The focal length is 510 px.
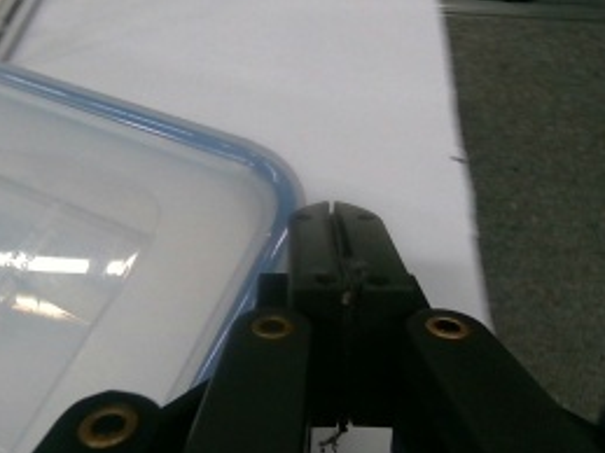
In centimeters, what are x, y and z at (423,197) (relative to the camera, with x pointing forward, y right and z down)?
(19.4, 4.6, -1.1)

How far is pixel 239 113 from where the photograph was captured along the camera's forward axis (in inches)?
8.51

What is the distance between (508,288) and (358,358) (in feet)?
2.820

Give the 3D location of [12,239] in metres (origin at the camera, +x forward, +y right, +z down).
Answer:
(0.184, -0.108, 0.005)

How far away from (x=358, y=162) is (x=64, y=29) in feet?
0.533

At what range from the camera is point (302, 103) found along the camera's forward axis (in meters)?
0.219

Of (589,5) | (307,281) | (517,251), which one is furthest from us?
(589,5)

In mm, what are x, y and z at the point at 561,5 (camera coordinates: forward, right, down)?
(1244, 624, -533)

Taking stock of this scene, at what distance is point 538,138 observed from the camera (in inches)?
40.45

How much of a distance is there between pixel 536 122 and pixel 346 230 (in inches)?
42.52

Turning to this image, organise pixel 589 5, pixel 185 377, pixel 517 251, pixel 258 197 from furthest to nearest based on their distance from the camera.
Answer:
pixel 589 5 > pixel 517 251 > pixel 258 197 > pixel 185 377

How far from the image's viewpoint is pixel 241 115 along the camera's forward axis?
215mm

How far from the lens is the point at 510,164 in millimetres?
996

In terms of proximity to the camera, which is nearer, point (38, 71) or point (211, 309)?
point (211, 309)

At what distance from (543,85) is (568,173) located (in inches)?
9.26

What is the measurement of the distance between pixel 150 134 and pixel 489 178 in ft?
2.873

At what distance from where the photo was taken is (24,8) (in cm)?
24.3

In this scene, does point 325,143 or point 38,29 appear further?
point 38,29

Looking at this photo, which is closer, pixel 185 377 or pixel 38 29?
pixel 185 377

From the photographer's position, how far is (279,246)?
0.182 meters

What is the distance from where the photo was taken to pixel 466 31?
1.196 m

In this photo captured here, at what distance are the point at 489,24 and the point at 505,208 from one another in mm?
521

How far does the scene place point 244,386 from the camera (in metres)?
0.061
